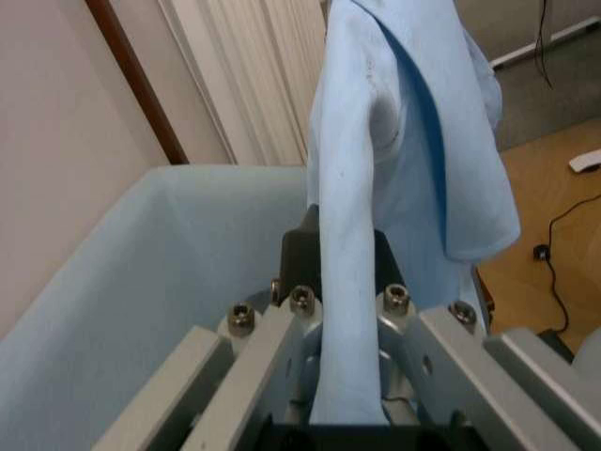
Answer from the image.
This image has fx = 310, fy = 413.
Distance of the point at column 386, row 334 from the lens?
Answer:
Around 98 millimetres
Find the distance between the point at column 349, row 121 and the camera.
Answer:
Around 110 millimetres
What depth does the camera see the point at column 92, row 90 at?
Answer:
Around 739 millimetres
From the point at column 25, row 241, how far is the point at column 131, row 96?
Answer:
Around 416 millimetres
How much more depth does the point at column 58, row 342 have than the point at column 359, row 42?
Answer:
Around 372 millimetres
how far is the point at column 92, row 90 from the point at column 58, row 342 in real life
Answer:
Around 477 millimetres
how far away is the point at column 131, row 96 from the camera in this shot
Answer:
Around 847 millimetres
